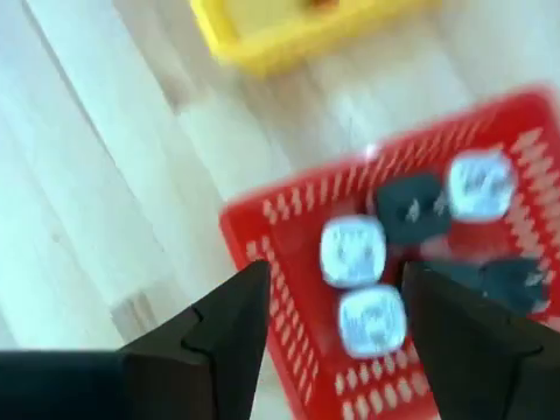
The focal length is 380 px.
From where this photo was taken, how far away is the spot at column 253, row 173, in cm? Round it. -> About 22 cm.
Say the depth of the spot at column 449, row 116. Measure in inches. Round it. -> About 8 in.
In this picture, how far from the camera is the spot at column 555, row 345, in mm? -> About 58 mm.
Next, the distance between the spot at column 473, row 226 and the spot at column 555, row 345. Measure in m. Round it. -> About 0.16 m.
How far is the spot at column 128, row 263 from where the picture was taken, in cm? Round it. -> About 22 cm.
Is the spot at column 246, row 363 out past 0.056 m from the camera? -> Yes.
